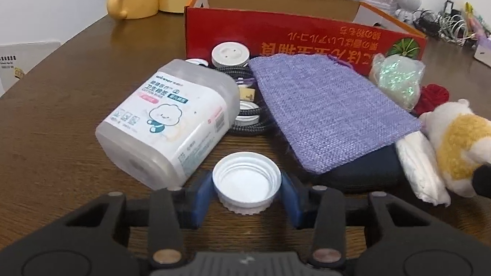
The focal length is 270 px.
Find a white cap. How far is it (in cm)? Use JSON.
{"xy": [247, 183], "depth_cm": 15.2}
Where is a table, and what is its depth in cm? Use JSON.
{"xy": [49, 129], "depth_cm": 20.1}
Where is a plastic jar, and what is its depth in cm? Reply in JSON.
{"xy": [170, 125], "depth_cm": 15.2}
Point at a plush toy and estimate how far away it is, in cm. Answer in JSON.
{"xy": [469, 144], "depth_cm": 14.3}
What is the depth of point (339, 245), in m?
0.065
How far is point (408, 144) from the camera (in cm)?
17.0
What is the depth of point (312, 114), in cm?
19.7
